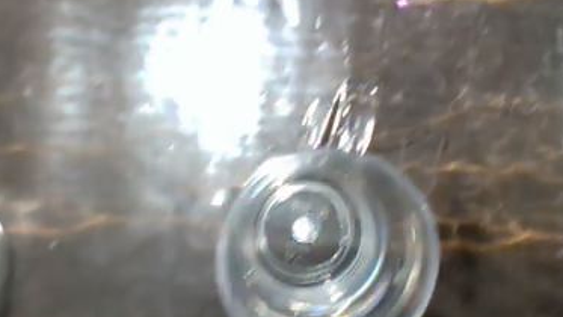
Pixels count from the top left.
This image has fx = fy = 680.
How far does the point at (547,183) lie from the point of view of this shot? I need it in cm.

42.2 cm, roughly.

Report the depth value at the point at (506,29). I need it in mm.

The depth is 419 mm.

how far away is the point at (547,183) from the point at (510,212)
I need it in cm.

I get 2.8 cm.

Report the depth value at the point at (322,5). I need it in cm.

Roughly 41.1 cm.

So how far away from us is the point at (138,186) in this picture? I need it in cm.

I'd estimate 40.3 cm.

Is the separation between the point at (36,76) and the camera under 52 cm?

Yes

